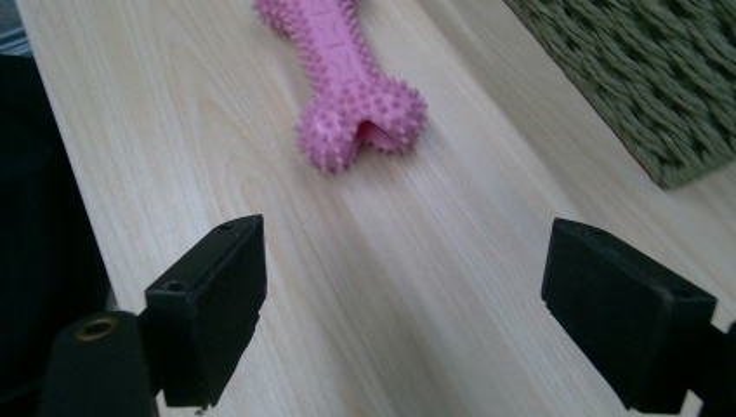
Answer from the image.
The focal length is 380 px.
(1) how much behind the surface at (x=641, y=324) is the basket at (x=643, y=79)
Solution: 9.2cm
(2) how far away is the bone at (x=348, y=79) from the basket at (x=643, y=79)
Solution: 12.6cm
(3) Work out how far the surface at (x=381, y=348) is from the camera's viewpoint.
Solution: 15.3cm
(4) How far away from the viewer does the surface at (x=264, y=138) sit?
Solution: 18.5cm
